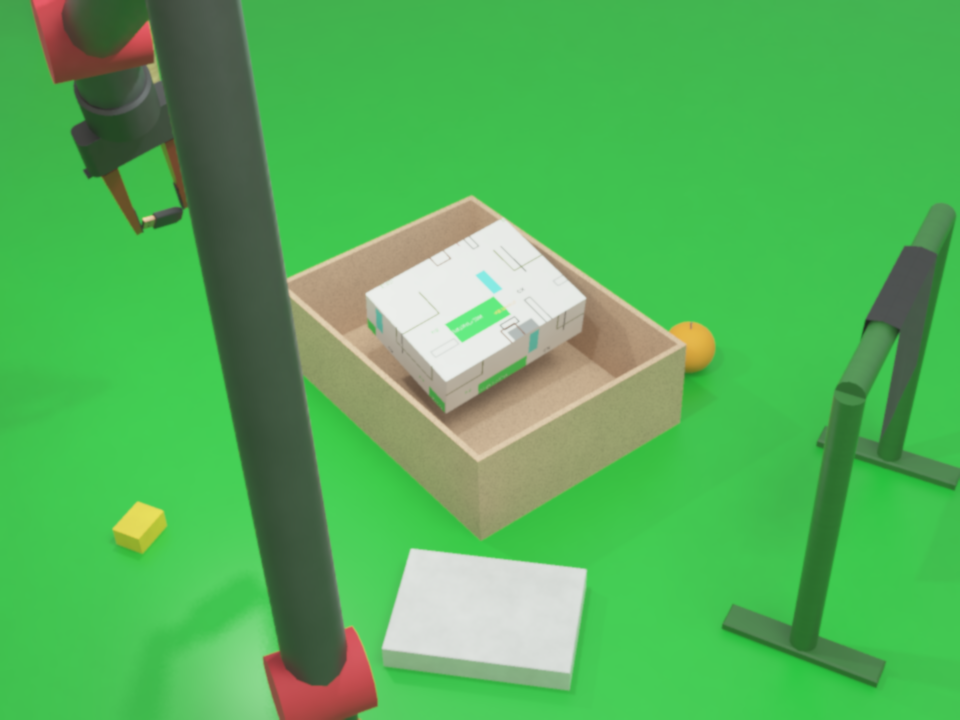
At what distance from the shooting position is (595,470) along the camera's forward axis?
1606mm

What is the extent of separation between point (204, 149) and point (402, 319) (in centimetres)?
72.9

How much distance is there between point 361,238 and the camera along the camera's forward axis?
197.9cm

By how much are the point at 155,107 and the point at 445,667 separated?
0.604 m

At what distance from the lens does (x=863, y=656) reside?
138.5cm

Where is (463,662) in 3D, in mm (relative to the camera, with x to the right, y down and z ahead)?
(-16, 297, 1378)

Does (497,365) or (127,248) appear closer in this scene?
(497,365)

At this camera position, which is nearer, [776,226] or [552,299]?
[552,299]

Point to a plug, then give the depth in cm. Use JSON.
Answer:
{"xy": [163, 218], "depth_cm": 139.0}

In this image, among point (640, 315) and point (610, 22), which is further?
point (610, 22)

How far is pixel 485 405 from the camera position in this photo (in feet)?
5.569

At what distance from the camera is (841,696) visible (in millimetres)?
1363

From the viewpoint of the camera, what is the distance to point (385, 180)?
2.093m

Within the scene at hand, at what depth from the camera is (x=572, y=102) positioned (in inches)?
88.81

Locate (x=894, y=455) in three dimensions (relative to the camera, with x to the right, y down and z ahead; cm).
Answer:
(46.8, 10.8, 158.6)

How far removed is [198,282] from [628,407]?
0.660m

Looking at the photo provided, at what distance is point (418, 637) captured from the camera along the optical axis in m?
1.397

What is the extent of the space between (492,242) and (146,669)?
635mm
